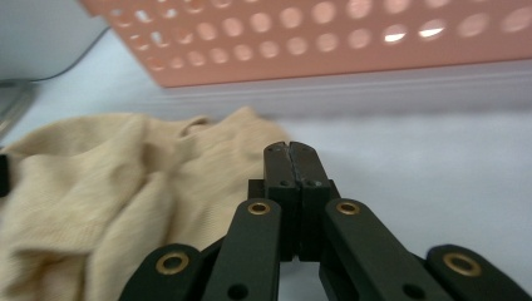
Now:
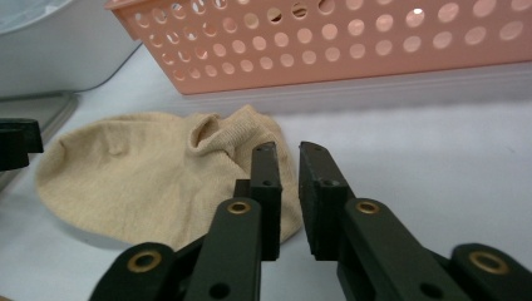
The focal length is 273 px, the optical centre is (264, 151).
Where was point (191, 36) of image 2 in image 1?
[169, 13]
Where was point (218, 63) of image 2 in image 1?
[206, 48]
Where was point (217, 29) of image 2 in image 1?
[203, 3]
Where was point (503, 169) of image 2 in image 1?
out of view
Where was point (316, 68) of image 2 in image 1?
[333, 56]
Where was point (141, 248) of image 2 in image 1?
on the gripper
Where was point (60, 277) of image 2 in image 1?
out of view
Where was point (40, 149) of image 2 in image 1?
out of view
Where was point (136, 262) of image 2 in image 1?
on the gripper
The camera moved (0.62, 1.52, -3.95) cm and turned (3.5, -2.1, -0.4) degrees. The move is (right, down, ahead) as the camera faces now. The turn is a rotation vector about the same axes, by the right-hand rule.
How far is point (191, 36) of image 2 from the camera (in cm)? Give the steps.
Same point in image 1: (169, 13)
Lens distortion: small
Without the rotation = (169, 13) rotated by (-3.5, 2.1, 0.4) degrees = (183, 34)
Parallax in x = 183 - 191 = -8 px, too small to triangulate
Depth by eye ≈ 18.6 cm
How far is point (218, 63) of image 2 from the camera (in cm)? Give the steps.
Same point in image 1: (206, 48)
Lens distortion: small
Without the rotation = (206, 48) rotated by (-3.5, 2.1, 0.4) degrees = (218, 67)
Parallax in y = 67 - 63 = 4 px, too small to triangulate
Depth by eye ≈ 19.8 cm
